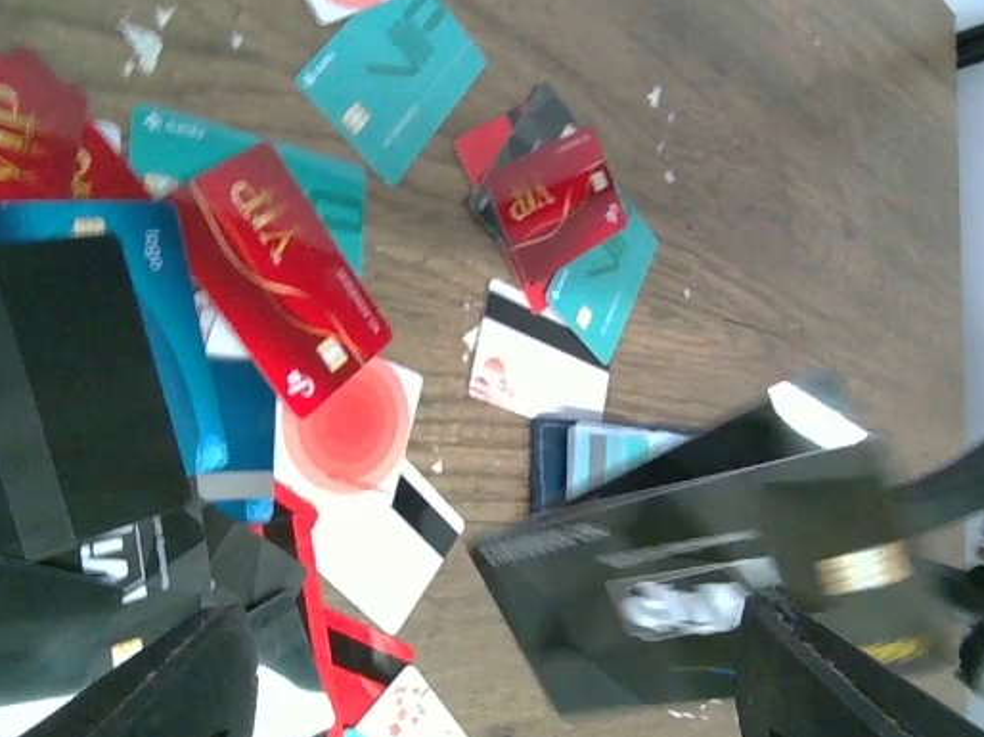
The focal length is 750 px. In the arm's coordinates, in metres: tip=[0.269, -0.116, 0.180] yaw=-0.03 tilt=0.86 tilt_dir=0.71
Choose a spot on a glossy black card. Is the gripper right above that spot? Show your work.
Glossy black card: pixel (39, 353)
Spot straight below the gripper: (132, 539)
Gap right in the image ~ -0.027 m
Gap up in the image ~ 0.053 m
Image right, in the arm's axes = (cos(yaw), sin(yaw)) = (cos(-0.03), sin(-0.03)) = (1.000, -0.030)
Image up, in the arm's axes = (-sin(yaw), cos(yaw)) = (0.030, 1.000)
Move = gap right * image right + gap up * image up = -0.027 * (1.000, -0.030) + 0.053 * (0.030, 1.000) = (-0.025, 0.054) m
Goal = tip + move = (0.269, -0.116) + (-0.025, 0.054) = (0.244, -0.062) m
Distance to move = sqrt((-0.025)**2 + 0.054**2) = 0.060 m
Lined up (within 0.02 m)? 0.060 >= 0.02, so no
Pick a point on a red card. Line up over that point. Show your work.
Red card: pixel (268, 263)
Spot straight below the gripper: (132, 539)
Gap right in the image ~ 0.043 m
Gap up in the image ~ 0.090 m
Image right, in the arm's axes = (cos(yaw), sin(yaw)) = (cos(-0.03), sin(-0.03)) = (1.000, -0.030)
Image up, in the arm's axes = (-sin(yaw), cos(yaw)) = (0.030, 1.000)
Move = gap right * image right + gap up * image up = 0.043 * (1.000, -0.030) + 0.090 * (0.030, 1.000) = (0.046, 0.089) m
Goal = tip + move = (0.269, -0.116) + (0.046, 0.089) = (0.315, -0.027) m
Distance to move = sqrt(0.046**2 + 0.089**2) = 0.100 m
Lined up already (within 0.02 m)? 0.100 >= 0.02, so no
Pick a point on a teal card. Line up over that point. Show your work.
Teal card: pixel (592, 291)
Spot straight below the gripper: (132, 539)
Gap right in the image ~ 0.212 m
Gap up in the image ~ 0.102 m
Image right, in the arm's axes = (cos(yaw), sin(yaw)) = (cos(-0.03), sin(-0.03)) = (1.000, -0.030)
Image up, in the arm's axes = (-sin(yaw), cos(yaw)) = (0.030, 1.000)
Move = gap right * image right + gap up * image up = 0.212 * (1.000, -0.030) + 0.102 * (0.030, 1.000) = (0.215, 0.096) m
Goal = tip + move = (0.269, -0.116) + (0.215, 0.096) = (0.484, -0.020) m
Distance to move = sqrt(0.215**2 + 0.096**2) = 0.235 m
Lined up already (within 0.02 m)? 0.235 >= 0.02, so no
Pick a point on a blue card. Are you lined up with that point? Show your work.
Blue card: pixel (389, 79)
Spot straight below the gripper: (132, 539)
Gap right in the image ~ 0.093 m
Gap up in the image ~ 0.175 m
Image right, in the arm's axes = (cos(yaw), sin(yaw)) = (cos(-0.03), sin(-0.03)) = (1.000, -0.030)
Image up, in the arm's axes = (-sin(yaw), cos(yaw)) = (0.030, 1.000)
Move = gap right * image right + gap up * image up = 0.093 * (1.000, -0.030) + 0.175 * (0.030, 1.000) = (0.098, 0.172) m
Goal = tip + move = (0.269, -0.116) + (0.098, 0.172) = (0.367, 0.056) m
Distance to move = sqrt(0.098**2 + 0.172**2) = 0.198 m
Lined up (within 0.02 m)? 0.198 >= 0.02, so no
